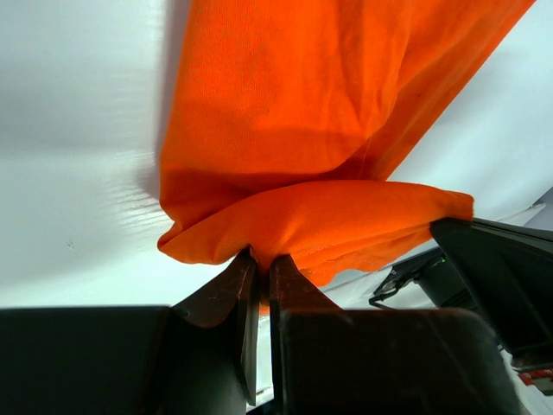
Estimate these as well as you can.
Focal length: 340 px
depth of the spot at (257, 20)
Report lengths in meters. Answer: 0.110 m
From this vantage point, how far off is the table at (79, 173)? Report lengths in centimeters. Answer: 13.1 cm
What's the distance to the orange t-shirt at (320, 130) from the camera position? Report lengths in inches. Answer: 6.3 in
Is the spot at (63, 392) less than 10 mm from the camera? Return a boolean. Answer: false
